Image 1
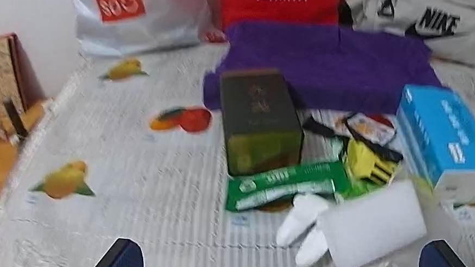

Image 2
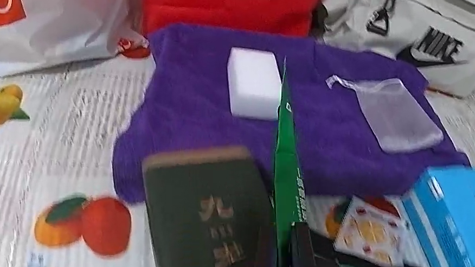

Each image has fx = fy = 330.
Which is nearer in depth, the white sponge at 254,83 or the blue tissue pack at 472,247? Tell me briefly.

The blue tissue pack is closer to the camera.

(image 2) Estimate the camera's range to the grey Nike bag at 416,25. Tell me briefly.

Roughly 428mm.

